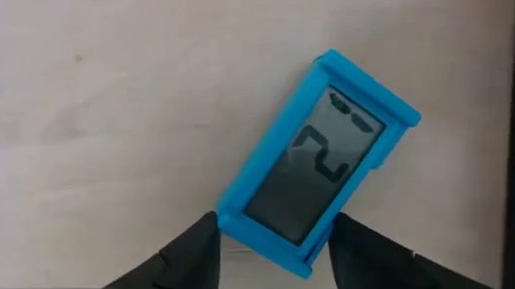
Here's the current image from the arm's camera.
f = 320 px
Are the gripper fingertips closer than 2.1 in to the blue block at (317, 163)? yes
